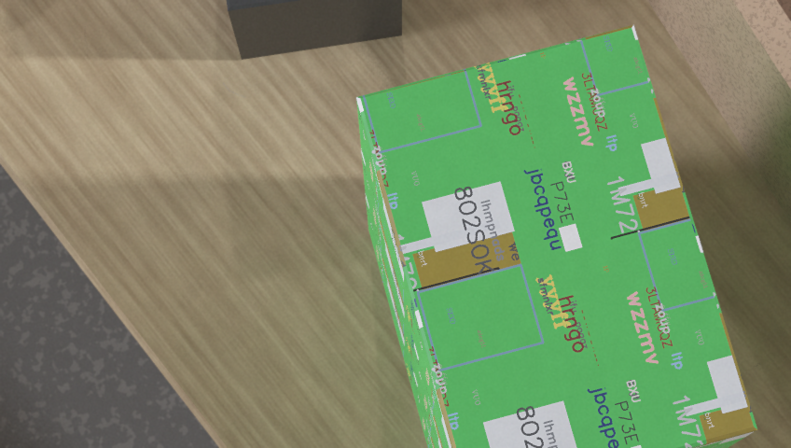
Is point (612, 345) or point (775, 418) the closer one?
point (612, 345)

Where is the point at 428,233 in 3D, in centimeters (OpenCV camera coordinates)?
(0.8, 0.2, 46.8)

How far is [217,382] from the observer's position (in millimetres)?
619

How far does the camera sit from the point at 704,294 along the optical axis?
465 mm

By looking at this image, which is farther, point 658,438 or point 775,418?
point 775,418

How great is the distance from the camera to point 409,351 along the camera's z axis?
0.563 metres

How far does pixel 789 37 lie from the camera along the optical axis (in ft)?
1.847

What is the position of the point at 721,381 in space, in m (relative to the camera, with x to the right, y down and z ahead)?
(0.075, 0.036, 0.461)

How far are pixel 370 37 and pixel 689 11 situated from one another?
4.01 inches

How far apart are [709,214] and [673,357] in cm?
17.4

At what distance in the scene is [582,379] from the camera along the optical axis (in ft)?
1.513

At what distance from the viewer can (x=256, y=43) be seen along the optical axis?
0.625m

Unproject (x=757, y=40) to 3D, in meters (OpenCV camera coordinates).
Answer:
(0.102, -0.052, 0.564)

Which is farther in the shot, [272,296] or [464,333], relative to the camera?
[272,296]

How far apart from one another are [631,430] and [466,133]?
0.261ft

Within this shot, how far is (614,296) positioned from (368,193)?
0.108 m

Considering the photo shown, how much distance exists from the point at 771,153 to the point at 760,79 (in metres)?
0.036

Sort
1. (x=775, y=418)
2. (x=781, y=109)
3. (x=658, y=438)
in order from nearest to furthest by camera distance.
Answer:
(x=658, y=438) < (x=781, y=109) < (x=775, y=418)

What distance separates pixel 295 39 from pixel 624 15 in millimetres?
107

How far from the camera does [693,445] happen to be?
458 millimetres

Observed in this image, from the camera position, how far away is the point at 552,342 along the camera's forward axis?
463 millimetres

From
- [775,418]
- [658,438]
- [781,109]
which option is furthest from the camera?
[775,418]

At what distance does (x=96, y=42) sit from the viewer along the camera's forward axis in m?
0.642
